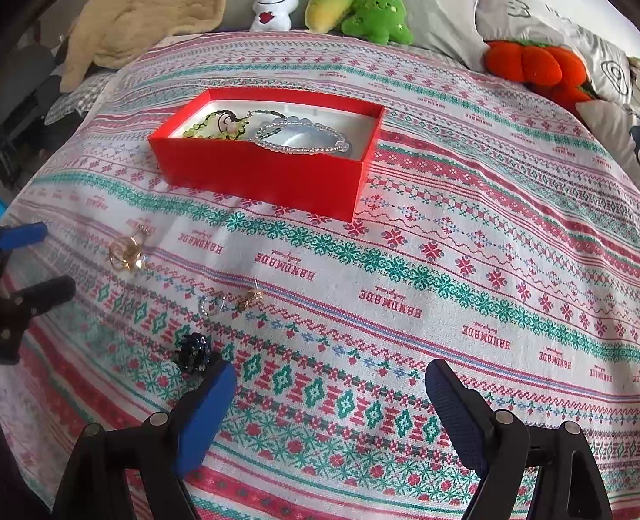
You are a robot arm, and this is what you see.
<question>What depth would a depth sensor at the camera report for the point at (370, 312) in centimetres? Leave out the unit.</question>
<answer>15.9</answer>
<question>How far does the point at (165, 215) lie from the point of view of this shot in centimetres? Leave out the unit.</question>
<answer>20.0</answer>
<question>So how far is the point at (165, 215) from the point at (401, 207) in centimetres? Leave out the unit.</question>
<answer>19.5</answer>
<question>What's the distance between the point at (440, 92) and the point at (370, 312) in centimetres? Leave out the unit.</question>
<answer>35.5</answer>
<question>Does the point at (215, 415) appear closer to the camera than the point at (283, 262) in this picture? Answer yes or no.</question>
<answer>yes</answer>
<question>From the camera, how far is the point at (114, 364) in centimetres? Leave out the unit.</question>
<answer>12.5</answer>
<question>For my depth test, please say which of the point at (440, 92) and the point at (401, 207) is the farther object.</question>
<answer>point at (440, 92)</answer>
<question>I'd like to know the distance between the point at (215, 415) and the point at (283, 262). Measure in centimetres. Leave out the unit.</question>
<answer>11.2</answer>
